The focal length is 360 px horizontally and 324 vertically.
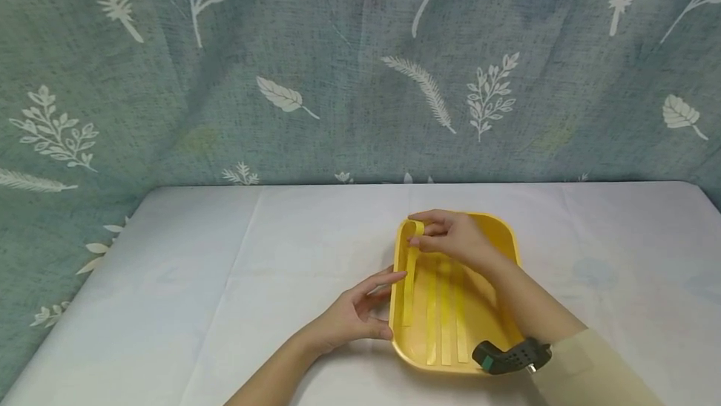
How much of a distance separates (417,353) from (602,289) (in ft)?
0.930

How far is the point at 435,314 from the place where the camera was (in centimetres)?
46.5

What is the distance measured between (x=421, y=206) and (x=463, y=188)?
0.315 ft

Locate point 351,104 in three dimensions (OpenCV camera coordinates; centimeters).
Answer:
(-1.3, -16.4, 55.5)

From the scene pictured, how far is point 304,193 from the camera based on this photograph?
688 millimetres

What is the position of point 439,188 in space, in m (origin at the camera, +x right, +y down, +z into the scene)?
(0.150, -0.032, 0.670)

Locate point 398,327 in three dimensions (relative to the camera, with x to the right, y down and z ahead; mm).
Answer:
(49, 176, 447)

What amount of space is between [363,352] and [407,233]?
0.180m

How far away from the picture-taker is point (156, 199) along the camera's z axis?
0.702 metres

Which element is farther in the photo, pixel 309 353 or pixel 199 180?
pixel 199 180

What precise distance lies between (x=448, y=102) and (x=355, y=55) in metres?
0.164

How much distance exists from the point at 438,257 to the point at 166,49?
0.469 m

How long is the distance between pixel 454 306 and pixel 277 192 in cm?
39.9

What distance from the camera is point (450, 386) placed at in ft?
1.326

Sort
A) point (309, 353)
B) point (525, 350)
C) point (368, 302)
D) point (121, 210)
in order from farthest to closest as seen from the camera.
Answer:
point (121, 210) > point (368, 302) > point (309, 353) > point (525, 350)

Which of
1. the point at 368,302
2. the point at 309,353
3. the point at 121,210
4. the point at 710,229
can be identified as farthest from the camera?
the point at 121,210

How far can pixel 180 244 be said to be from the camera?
2.012 ft

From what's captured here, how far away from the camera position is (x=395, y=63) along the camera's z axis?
1.646 ft

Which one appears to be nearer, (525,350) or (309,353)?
(525,350)

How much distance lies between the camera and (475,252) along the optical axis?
40.9 cm

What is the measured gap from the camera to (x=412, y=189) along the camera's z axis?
0.670 m

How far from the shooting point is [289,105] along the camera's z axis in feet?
1.936

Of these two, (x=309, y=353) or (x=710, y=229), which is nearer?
(x=309, y=353)
